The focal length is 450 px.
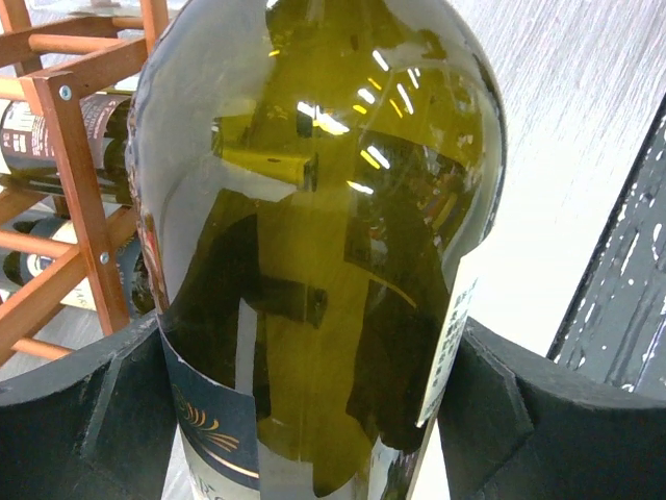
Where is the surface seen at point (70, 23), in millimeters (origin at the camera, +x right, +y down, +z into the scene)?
(-219, -189, 363)

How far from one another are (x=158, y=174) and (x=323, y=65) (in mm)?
31

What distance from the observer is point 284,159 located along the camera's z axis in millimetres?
64

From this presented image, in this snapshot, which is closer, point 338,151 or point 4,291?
point 338,151

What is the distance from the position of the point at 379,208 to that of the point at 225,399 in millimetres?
49

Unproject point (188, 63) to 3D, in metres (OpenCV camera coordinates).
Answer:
(-0.023, -0.030, 0.071)

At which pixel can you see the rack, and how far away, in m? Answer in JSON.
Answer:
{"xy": [70, 167], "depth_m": 0.247}

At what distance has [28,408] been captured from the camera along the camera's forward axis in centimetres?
6.1

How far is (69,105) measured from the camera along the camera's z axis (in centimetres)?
23.7

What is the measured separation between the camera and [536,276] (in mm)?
396

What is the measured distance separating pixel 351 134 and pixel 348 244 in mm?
16

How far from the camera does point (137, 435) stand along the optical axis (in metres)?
0.099

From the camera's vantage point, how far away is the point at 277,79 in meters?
0.065

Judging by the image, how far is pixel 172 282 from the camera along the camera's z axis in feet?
0.262

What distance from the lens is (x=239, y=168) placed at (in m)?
0.065

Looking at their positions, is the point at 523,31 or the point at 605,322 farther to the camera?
the point at 523,31

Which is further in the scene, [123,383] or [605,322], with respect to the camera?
[605,322]

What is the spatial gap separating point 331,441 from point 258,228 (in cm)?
4.7

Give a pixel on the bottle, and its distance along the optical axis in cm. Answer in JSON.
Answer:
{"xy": [319, 208], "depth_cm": 6.5}
